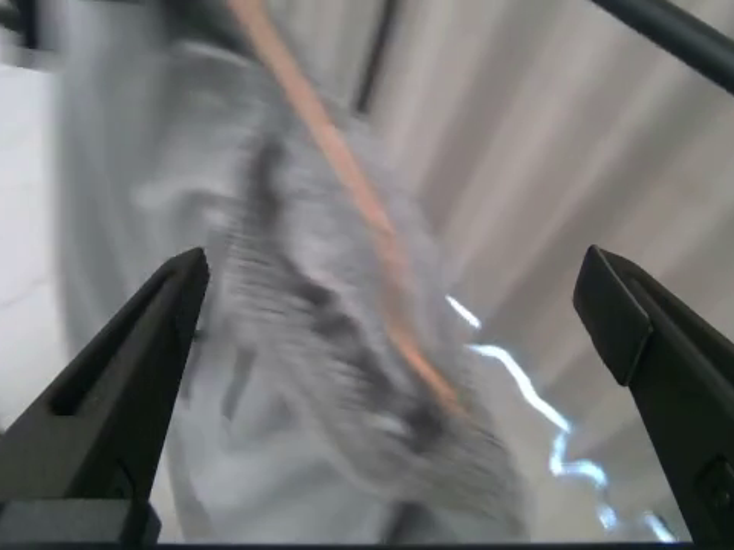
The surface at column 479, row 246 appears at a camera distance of 147 cm.
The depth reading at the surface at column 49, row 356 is 115 cm.
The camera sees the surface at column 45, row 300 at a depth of 123 cm.
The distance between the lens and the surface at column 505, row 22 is 114 cm.
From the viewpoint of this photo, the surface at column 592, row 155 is 111 cm away.
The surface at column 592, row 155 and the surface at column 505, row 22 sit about 37 cm from each other.
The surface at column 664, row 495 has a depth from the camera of 112 cm.
